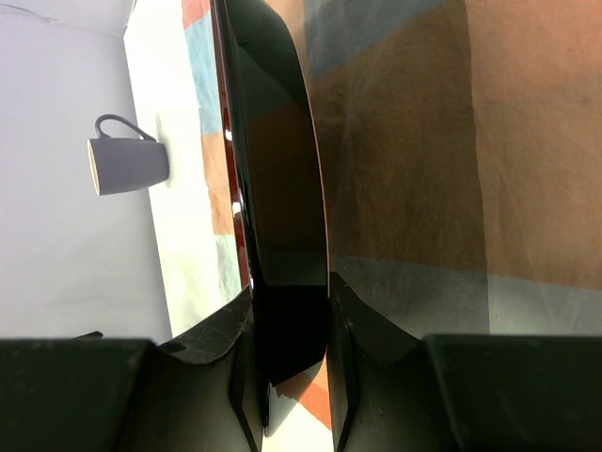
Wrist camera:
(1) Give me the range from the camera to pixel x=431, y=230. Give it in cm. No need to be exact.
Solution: 16 cm
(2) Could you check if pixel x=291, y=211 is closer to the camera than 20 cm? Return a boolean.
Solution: true
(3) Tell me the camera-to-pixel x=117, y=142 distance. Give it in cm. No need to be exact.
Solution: 53 cm
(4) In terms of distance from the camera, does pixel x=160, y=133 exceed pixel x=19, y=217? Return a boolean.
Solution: false
